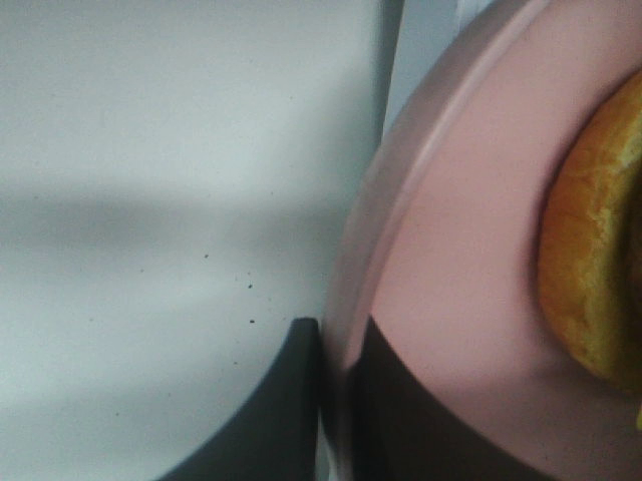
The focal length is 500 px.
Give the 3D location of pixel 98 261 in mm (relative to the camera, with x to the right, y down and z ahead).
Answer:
(-70, 12, 158)

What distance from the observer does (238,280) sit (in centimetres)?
18.5

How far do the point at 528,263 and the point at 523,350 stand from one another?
26mm

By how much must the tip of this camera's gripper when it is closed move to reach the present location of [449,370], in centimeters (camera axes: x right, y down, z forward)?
(3.4, 0.8, 1.3)

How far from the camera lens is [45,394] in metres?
0.158

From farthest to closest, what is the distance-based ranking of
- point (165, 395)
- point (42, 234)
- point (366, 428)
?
point (165, 395), point (42, 234), point (366, 428)

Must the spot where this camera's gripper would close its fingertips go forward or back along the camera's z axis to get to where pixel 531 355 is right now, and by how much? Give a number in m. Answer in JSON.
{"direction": "forward", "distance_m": 0.025}

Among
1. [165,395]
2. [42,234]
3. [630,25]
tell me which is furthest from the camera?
[165,395]

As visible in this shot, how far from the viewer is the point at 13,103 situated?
0.139m

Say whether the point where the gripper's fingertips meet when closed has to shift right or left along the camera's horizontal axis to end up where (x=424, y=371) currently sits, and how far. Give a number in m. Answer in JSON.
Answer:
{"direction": "right", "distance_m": 0.026}

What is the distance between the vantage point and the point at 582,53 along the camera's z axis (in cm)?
11.9

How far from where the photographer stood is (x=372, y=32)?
19.7 cm

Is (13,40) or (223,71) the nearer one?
(13,40)

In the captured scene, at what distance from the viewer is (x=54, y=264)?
0.151 meters

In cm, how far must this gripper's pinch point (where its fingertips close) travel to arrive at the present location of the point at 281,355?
2.6

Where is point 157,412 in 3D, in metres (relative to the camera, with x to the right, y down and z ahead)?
(-0.058, 0.067, 0.179)

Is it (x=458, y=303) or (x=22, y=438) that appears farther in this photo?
(x=22, y=438)

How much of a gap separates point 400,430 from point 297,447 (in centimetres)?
1.6

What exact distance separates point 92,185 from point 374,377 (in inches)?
4.34

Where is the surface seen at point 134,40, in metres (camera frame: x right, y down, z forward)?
(-0.057, -0.055, 0.154)

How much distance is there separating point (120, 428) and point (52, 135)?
3.92 inches

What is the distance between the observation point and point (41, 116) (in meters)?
0.144

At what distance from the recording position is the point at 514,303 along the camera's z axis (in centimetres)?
13.9

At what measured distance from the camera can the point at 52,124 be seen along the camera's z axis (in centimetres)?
14.6

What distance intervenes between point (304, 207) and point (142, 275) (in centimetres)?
6.4

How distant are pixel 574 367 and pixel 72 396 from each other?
15.6 cm

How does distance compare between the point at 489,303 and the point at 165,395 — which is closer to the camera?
the point at 489,303
